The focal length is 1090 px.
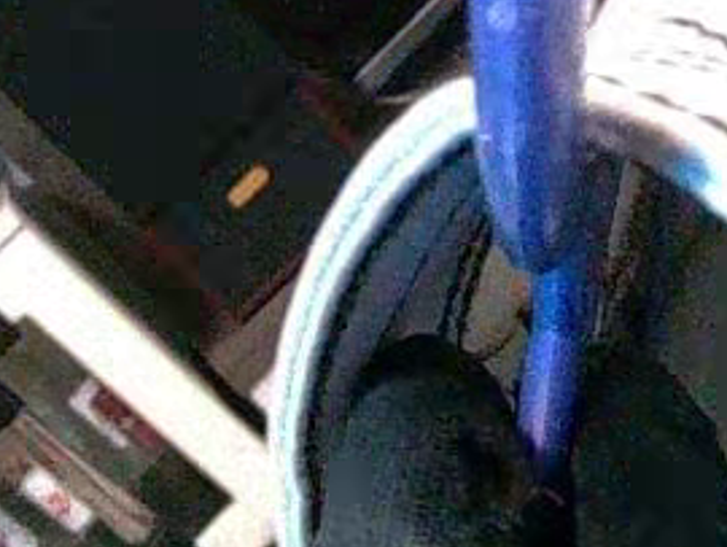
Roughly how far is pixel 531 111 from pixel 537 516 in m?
0.03

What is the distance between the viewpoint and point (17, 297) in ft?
3.27

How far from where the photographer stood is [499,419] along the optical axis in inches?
3.06

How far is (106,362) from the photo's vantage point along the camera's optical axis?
3.377 ft

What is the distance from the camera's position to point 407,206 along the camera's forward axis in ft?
0.27

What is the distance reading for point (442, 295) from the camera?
0.330ft

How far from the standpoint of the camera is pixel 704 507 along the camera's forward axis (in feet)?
0.23

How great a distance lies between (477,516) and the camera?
6.9 centimetres

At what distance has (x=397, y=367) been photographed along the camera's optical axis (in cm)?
8.4

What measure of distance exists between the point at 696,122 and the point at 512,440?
25 millimetres

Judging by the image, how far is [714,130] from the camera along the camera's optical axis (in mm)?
69

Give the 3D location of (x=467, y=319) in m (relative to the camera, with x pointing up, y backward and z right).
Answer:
(-0.004, -0.108, 0.010)

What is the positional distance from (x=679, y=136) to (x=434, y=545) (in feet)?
0.10

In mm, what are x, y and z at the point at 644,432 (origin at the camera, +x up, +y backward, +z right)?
(-11, -75, 19)

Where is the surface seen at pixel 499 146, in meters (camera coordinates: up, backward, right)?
(0.007, -0.062, 0.008)
